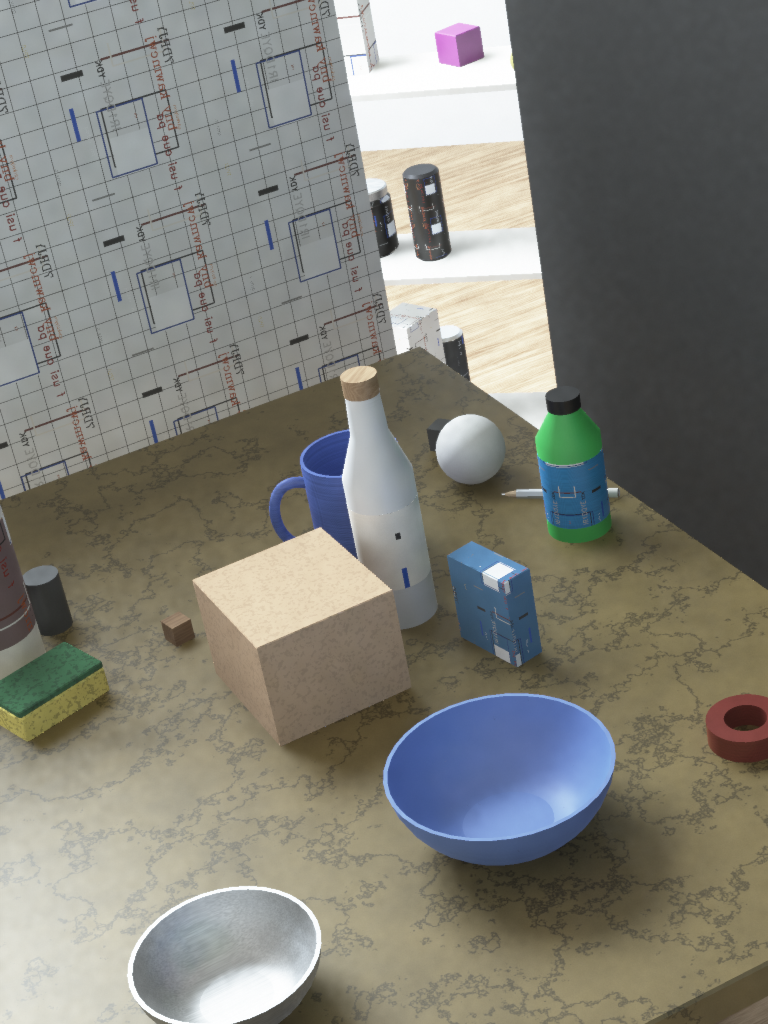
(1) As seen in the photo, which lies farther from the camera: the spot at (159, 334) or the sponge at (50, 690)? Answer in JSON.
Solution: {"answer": "spot at (159, 334)"}
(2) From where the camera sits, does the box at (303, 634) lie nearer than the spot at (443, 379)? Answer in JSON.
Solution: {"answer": true}
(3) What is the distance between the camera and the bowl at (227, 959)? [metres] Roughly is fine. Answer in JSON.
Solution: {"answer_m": 1.3}
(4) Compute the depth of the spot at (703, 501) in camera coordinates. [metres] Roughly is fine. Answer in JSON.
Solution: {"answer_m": 2.0}
